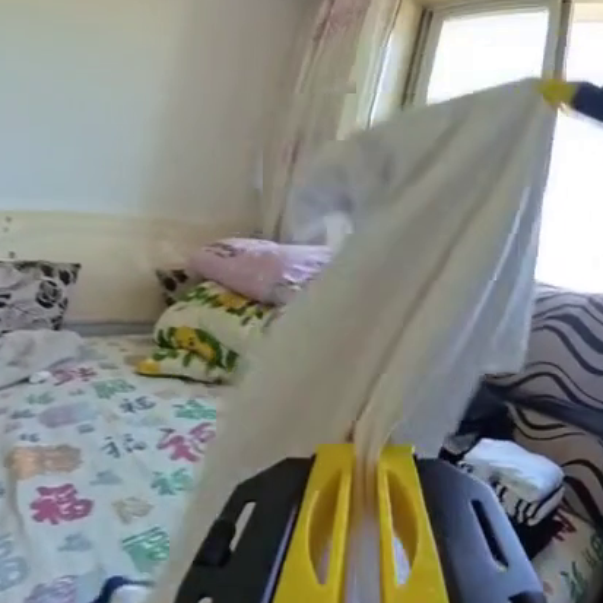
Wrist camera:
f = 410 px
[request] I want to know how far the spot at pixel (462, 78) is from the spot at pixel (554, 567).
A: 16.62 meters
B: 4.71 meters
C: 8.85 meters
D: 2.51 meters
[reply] D
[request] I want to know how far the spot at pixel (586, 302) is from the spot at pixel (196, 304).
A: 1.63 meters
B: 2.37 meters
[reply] A
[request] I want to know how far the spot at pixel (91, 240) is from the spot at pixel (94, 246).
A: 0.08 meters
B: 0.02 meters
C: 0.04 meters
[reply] C
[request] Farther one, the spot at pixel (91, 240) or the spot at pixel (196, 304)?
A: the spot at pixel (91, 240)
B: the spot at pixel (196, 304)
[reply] A
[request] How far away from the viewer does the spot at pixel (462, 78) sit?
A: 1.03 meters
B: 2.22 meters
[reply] B
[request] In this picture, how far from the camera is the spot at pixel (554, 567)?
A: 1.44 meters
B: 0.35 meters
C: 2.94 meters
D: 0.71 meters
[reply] D
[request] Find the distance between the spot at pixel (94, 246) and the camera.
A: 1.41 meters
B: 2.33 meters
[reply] B
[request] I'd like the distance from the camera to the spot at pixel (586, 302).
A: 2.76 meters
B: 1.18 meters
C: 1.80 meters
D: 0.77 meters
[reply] B
